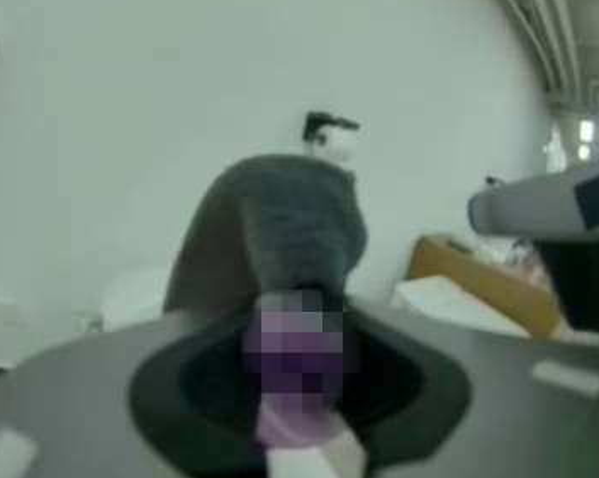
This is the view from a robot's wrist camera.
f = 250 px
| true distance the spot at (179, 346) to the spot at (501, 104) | 244.7 centimeters |
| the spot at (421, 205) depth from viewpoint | 130.3 centimeters |
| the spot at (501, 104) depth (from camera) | 154.3 centimeters |
